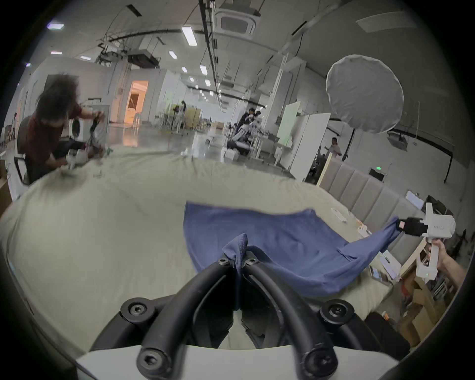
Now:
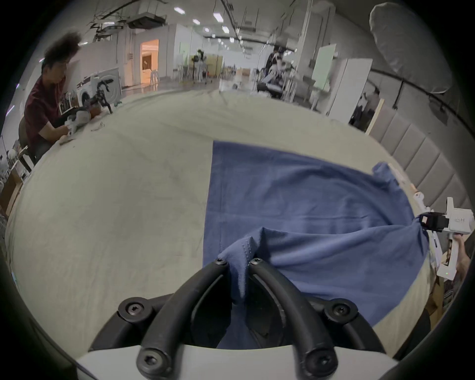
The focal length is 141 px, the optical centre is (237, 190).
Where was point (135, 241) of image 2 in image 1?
[147, 254]
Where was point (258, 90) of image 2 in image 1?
[228, 147]
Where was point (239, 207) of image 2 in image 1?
[195, 243]
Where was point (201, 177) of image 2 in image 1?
[178, 228]
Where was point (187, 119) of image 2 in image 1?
[168, 188]
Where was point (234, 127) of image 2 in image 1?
[197, 197]
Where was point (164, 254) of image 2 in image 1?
[162, 260]
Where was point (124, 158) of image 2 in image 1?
[132, 211]
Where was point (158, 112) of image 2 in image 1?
[147, 176]
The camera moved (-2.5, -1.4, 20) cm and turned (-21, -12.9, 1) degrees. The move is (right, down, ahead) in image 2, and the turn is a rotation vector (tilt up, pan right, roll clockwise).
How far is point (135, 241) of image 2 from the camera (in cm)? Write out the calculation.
Match in image 1: (147, 254)
Lens distortion: too large to triangulate
Estimated depth ≈ 11.3 cm
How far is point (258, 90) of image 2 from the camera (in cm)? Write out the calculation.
Match in image 1: (228, 147)
Lens distortion: too large to triangulate
Estimated depth ≈ 305.7 cm
